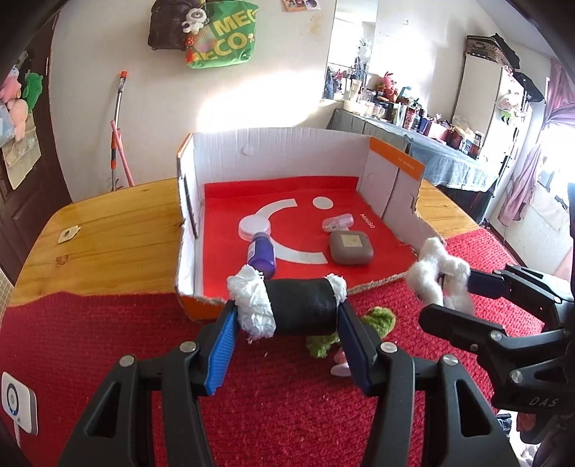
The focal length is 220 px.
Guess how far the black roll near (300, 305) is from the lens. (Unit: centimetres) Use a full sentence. Seen from the camera, the black roll near (300, 305) lies at a depth of 10.7 centimetres.
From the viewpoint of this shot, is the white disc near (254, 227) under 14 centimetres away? No.
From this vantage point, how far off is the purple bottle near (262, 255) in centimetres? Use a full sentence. The camera is separated from the purple bottle near (262, 255) by 20.0 centimetres.
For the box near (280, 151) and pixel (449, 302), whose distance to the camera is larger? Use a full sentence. Of the box near (280, 151) and pixel (449, 302), the more remote from the camera is the box near (280, 151).
